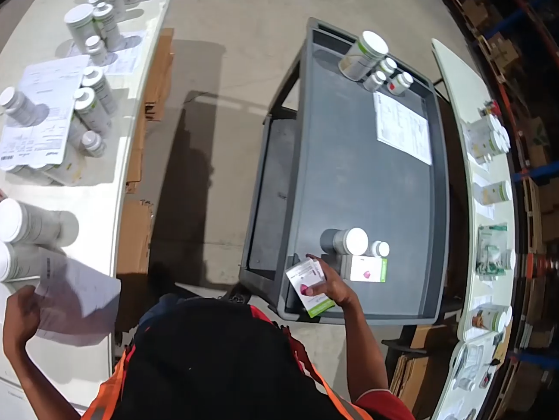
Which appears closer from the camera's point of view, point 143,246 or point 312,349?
point 143,246

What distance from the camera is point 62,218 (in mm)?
538

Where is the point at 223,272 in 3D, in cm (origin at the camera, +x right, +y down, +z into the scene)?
(-29.0, 32.9, 135.7)

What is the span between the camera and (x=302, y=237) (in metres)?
0.735

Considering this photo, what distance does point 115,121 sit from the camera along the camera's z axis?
61.9 centimetres

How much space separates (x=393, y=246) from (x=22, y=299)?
101.8 cm

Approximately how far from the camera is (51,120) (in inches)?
15.63

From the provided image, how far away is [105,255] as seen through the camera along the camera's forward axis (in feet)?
1.861

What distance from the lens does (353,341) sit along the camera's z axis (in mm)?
503

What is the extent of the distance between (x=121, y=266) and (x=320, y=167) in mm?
774

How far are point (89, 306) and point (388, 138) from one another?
103.3cm

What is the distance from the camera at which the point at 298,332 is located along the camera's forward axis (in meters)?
1.538

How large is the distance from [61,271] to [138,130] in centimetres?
61.2

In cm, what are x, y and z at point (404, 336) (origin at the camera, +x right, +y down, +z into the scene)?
(93.7, 85.8, 159.1)

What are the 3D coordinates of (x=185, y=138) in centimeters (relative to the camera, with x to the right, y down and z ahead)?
(-50.6, -39.9, 136.0)

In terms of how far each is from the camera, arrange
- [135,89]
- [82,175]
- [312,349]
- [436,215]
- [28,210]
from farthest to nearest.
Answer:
[312,349] > [436,215] > [135,89] > [82,175] > [28,210]

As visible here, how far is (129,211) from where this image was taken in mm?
864

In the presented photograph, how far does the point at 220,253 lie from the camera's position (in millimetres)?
1369

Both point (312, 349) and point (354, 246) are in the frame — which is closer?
point (354, 246)

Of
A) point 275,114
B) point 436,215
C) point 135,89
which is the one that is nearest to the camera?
point 135,89

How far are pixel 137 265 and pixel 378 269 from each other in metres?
0.831

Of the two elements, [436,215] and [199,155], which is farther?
[199,155]

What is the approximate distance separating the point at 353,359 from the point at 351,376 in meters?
0.036
